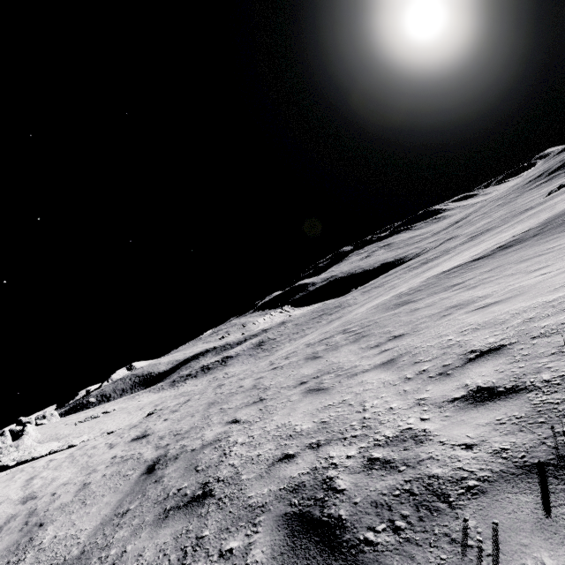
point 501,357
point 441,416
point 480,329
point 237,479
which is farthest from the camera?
point 480,329

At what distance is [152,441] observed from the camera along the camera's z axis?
8867 mm

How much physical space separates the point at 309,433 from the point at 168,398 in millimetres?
47381

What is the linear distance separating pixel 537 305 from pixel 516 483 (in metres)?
3.42

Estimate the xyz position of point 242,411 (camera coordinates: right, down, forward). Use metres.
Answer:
(-1.07, 3.44, 7.52)

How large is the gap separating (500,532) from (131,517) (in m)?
5.17

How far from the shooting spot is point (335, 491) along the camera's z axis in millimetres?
2398

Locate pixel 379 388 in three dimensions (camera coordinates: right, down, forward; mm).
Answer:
(1494, 1645, 4367)

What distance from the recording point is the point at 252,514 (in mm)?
2754

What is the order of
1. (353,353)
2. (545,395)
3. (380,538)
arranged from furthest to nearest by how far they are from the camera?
(353,353) → (545,395) → (380,538)

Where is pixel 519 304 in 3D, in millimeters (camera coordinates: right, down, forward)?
(3940, 359, 4695)

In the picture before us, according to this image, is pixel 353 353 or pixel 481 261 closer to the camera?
pixel 353 353

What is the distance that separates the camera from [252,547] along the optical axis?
2.34 m

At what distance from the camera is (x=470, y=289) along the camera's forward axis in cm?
930

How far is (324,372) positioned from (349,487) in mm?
5346

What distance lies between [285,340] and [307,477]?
5031cm

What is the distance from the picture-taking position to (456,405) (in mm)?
2787

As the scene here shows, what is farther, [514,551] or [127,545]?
[127,545]

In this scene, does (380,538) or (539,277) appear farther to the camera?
(539,277)

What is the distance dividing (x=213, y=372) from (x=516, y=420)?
61.1m

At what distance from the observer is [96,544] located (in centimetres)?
423

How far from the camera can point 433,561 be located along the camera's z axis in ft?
4.93

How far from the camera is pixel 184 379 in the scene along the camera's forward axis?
64438mm
